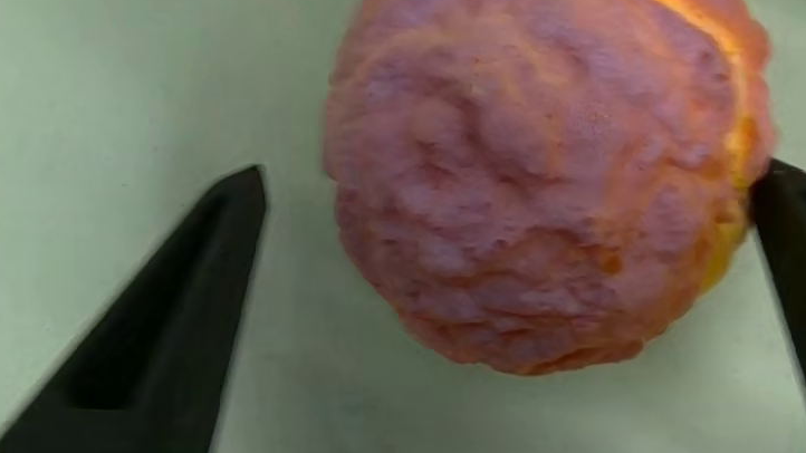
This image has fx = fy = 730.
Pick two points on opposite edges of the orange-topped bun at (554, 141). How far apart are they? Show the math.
Actual size ≈ 6.2 cm
Opposite edges: (334, 181), (767, 103)
Size in the image = √((767 - 334)² + (181 - 103)²) = 440 px
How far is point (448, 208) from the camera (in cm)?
9.2
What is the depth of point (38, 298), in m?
0.150
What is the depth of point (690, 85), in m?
0.093
